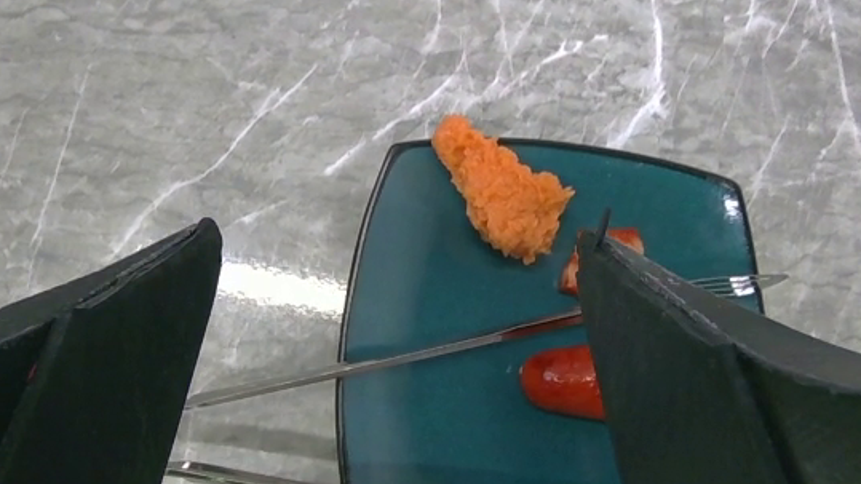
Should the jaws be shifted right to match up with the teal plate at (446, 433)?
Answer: yes
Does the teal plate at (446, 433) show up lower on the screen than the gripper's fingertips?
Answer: yes
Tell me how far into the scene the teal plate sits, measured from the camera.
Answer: approx. 25.5 centimeters
